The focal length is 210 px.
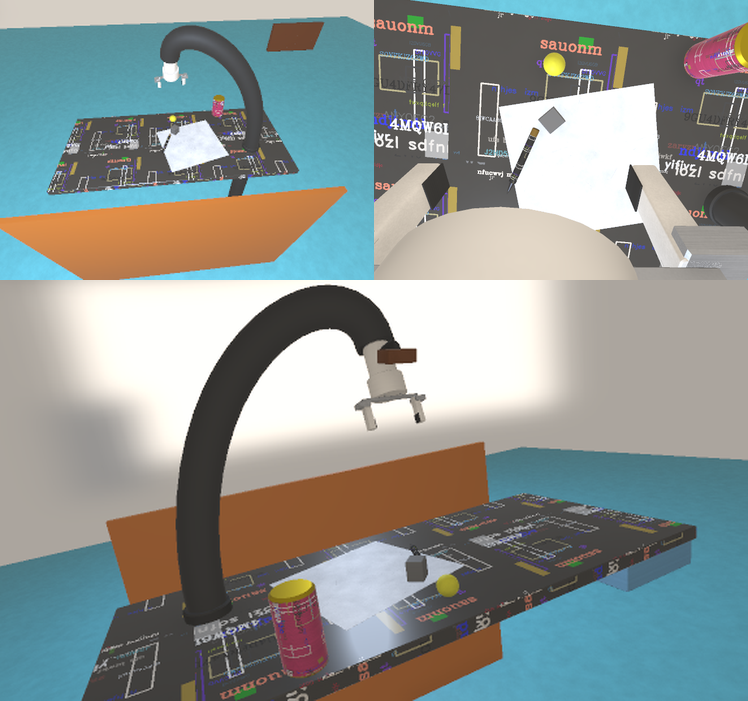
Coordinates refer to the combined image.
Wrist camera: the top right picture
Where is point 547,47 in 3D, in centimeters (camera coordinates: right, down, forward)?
(-2.5, -17.4, 38.7)

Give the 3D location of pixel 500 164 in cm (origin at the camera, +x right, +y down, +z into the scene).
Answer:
(-12.4, 5.0, 42.4)

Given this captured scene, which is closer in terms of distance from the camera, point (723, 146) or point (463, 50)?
point (463, 50)

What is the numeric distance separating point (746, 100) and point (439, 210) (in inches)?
26.26

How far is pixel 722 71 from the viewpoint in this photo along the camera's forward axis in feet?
1.08

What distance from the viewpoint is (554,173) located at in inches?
16.95

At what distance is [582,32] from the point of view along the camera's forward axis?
15.14 inches

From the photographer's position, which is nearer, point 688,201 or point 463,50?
point 463,50

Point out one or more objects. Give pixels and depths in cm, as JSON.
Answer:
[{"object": "ball", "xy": [554, 64], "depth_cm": 35.5}, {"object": "can", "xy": [719, 54], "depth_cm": 31.0}, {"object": "marker", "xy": [523, 158], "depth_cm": 40.8}, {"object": "block", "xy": [551, 120], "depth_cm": 36.9}]

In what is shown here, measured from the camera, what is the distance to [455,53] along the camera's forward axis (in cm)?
38.5

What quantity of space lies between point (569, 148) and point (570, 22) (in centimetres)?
23.7

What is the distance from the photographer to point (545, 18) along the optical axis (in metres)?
0.38

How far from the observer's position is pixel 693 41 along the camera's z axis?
0.39 m

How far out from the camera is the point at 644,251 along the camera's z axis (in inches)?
18.47

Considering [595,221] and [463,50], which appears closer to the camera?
[463,50]

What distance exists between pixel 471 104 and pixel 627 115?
30.7 centimetres

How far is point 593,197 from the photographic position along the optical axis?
0.44 metres

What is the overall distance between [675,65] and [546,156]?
0.31 meters
